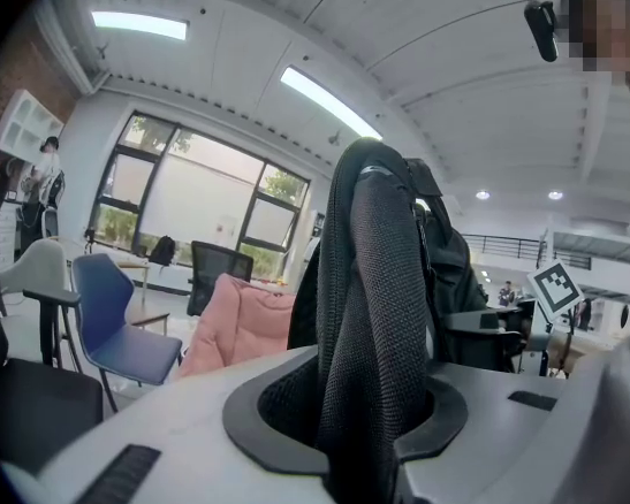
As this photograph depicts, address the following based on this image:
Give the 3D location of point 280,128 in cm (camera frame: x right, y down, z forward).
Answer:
(-60.4, -202.4, 254.3)

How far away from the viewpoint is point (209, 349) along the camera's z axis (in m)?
0.58

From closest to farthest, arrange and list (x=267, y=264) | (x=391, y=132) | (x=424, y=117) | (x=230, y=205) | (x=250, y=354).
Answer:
(x=250, y=354), (x=424, y=117), (x=391, y=132), (x=230, y=205), (x=267, y=264)

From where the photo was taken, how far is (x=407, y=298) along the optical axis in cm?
7.1

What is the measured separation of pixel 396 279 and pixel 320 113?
8.892 ft

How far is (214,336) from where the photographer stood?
632mm

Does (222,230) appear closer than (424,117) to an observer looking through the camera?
No

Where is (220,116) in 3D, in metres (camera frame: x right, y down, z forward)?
(-1.538, -2.133, 2.251)

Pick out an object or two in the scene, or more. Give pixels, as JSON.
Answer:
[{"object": "pack", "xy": [425, 254]}]

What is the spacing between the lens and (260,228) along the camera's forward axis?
3.19m

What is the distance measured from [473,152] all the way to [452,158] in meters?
0.33

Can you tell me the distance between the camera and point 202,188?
8.650 feet

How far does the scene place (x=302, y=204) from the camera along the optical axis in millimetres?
3485

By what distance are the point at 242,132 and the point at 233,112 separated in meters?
0.38

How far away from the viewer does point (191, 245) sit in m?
1.14

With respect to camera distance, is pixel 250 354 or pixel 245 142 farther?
pixel 245 142

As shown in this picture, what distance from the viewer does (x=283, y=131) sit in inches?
102.78

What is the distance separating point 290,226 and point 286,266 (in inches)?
31.91
